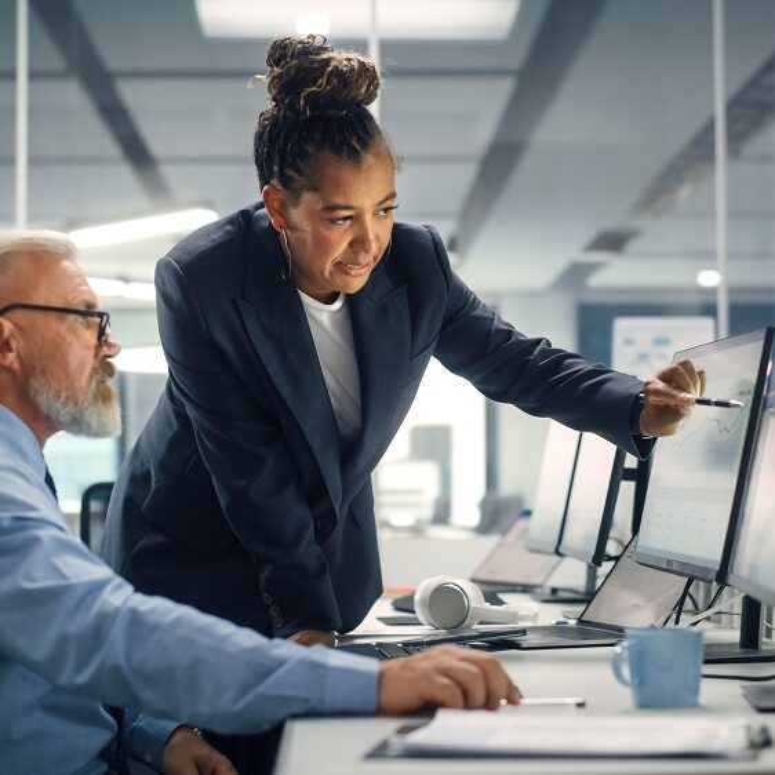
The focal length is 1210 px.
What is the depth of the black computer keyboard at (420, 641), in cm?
185.0
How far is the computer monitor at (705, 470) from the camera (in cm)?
174.7
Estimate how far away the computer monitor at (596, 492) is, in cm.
257.2
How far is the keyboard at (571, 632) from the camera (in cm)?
199.1
